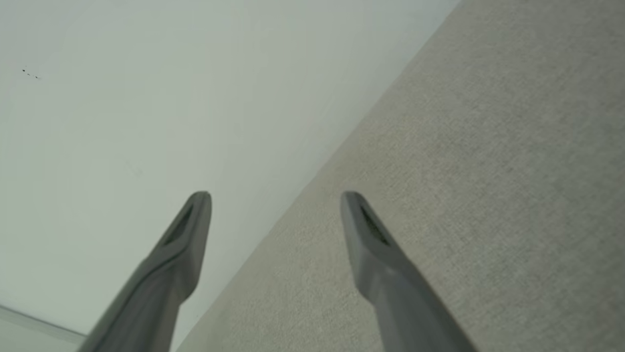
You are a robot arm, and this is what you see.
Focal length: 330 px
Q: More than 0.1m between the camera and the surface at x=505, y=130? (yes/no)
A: Yes.
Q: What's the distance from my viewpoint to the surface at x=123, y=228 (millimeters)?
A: 736mm.
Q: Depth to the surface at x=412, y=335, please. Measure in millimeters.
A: 66mm.
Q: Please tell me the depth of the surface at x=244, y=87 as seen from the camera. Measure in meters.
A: 0.601m.
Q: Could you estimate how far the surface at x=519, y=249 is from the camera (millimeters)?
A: 191mm.
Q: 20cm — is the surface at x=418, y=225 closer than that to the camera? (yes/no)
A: No.
